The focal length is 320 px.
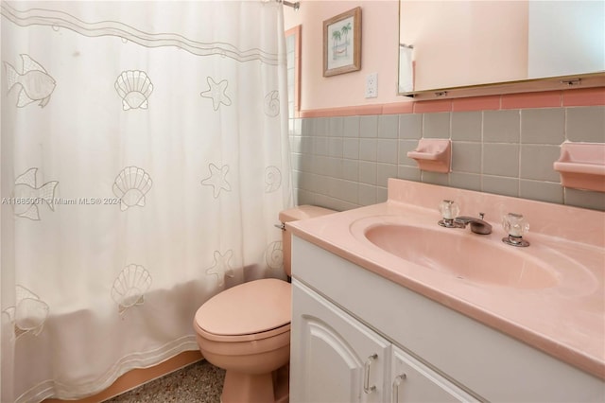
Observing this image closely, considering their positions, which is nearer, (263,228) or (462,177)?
(462,177)

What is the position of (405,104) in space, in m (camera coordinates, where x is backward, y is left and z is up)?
(-1.16, -0.37, 0.35)

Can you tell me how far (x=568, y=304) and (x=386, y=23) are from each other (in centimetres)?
110

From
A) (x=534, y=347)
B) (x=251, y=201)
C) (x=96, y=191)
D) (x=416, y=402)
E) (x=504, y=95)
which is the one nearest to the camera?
(x=534, y=347)

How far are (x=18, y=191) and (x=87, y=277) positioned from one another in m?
0.37

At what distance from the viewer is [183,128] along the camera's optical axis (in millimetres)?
1307

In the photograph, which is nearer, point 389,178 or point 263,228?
point 389,178

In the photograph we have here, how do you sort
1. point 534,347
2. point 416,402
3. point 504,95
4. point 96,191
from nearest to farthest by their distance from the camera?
point 534,347
point 416,402
point 504,95
point 96,191

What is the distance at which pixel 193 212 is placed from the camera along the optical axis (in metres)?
1.36

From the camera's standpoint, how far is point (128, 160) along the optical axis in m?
1.20

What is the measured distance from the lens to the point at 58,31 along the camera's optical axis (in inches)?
41.0

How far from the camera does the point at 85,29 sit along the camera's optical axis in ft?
3.55

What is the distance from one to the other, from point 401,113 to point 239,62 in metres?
0.73

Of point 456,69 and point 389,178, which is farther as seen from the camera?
point 389,178

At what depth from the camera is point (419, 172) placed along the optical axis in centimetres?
114

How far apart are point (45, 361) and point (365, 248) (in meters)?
1.22

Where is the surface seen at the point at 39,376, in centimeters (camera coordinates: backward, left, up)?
(-114, 93, -62)

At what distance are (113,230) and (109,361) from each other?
520mm

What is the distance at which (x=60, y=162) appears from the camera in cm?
109

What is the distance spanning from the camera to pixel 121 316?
126 centimetres

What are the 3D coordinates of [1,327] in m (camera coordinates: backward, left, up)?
(-1.00, 0.94, -0.39)

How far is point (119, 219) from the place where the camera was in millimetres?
1204

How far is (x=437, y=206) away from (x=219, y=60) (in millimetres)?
1039
